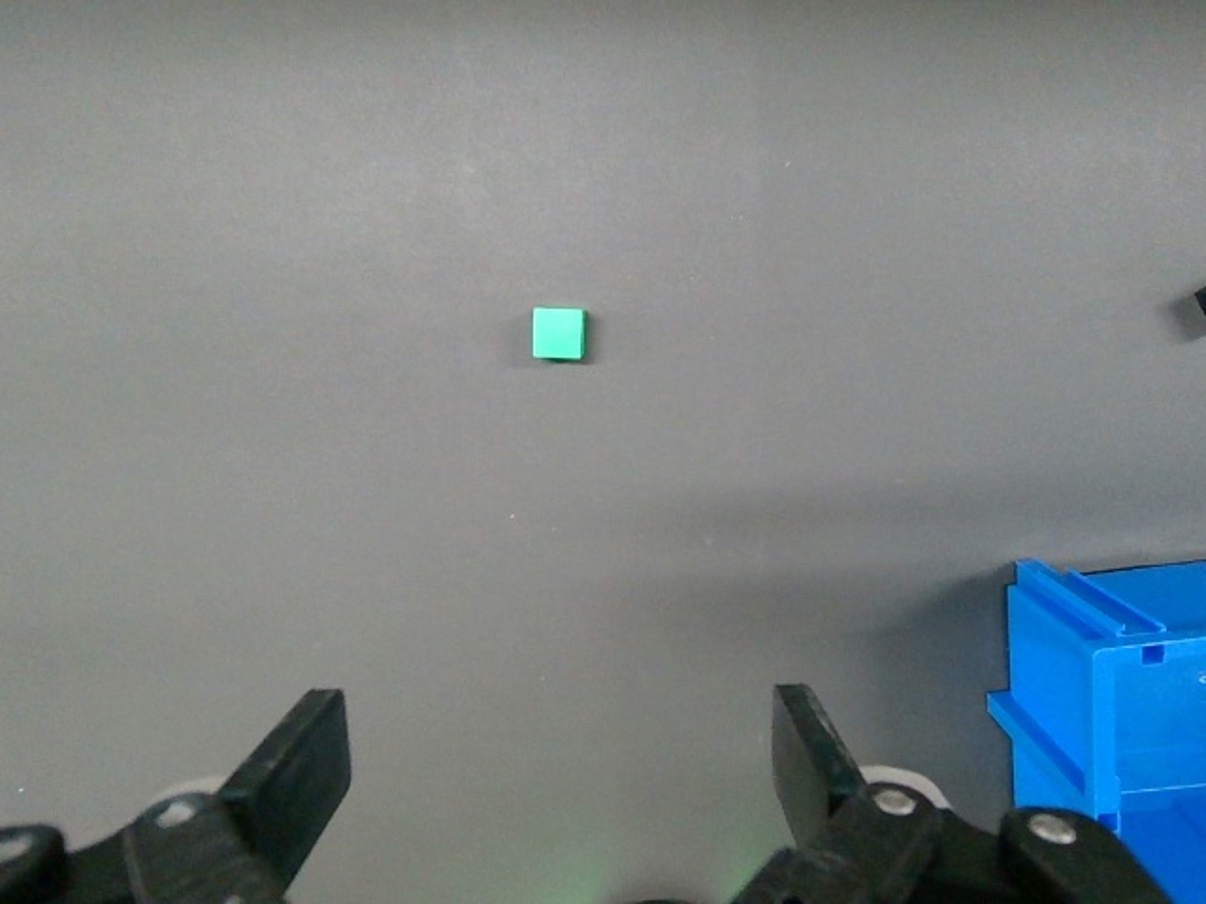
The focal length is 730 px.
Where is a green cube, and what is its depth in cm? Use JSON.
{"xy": [558, 328], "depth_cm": 53.1}
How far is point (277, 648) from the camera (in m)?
0.625
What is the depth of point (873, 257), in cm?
54.0
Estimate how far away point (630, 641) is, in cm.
61.1
